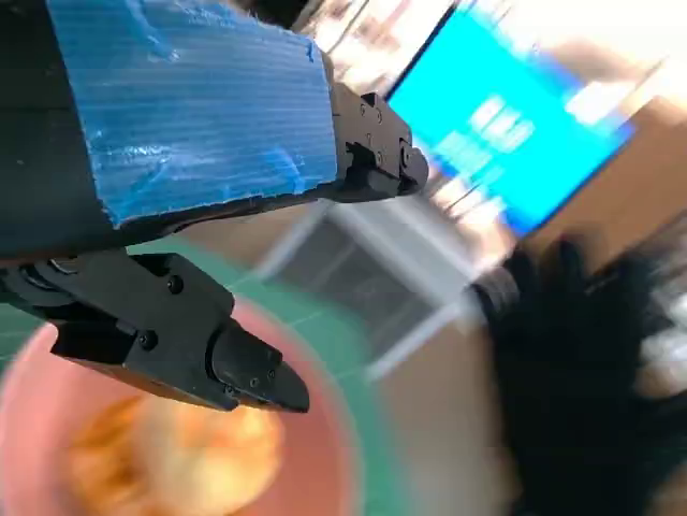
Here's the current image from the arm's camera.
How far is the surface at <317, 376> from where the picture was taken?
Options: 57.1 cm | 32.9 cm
32.9 cm
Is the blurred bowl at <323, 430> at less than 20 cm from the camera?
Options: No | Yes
No
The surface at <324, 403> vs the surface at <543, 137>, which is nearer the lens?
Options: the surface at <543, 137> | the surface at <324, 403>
the surface at <324, 403>
